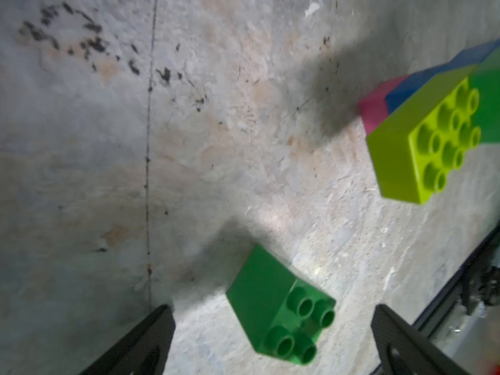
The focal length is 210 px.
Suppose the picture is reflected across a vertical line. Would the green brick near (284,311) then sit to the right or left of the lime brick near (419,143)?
right

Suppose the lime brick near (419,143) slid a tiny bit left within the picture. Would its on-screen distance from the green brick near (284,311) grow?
no

